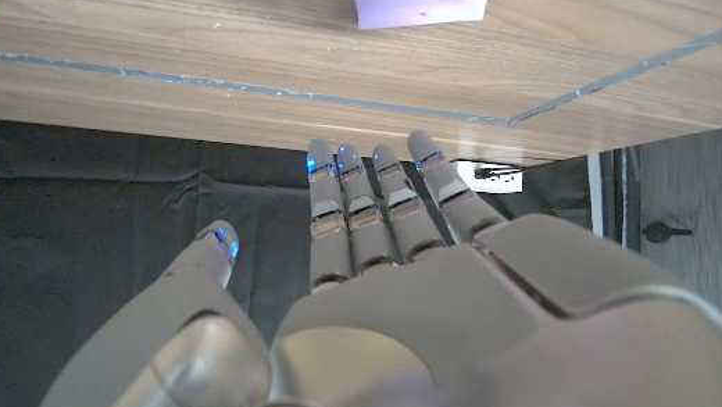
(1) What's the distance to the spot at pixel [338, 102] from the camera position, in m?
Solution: 0.35 metres
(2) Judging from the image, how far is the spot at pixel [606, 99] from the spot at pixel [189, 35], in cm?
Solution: 38 centimetres
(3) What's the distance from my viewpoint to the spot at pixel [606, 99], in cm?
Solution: 32 centimetres
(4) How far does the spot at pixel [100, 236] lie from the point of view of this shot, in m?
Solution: 0.49 metres
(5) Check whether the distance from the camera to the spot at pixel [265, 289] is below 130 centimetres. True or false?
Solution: true
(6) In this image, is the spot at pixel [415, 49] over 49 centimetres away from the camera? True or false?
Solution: false
